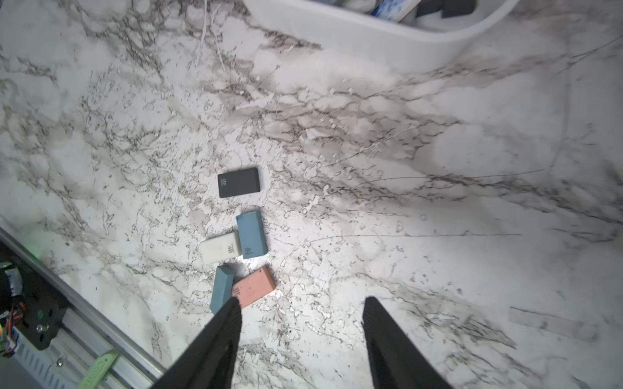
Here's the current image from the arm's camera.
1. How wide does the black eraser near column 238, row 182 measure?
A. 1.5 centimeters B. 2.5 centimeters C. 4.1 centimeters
B
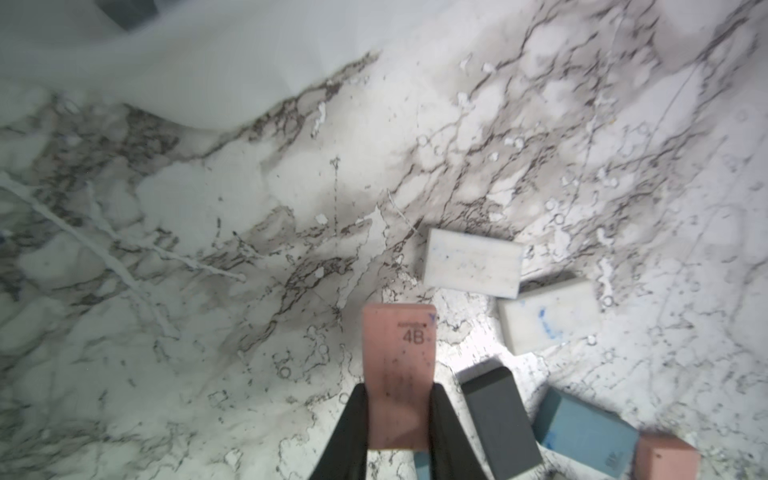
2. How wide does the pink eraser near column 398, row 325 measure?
2.2 centimeters
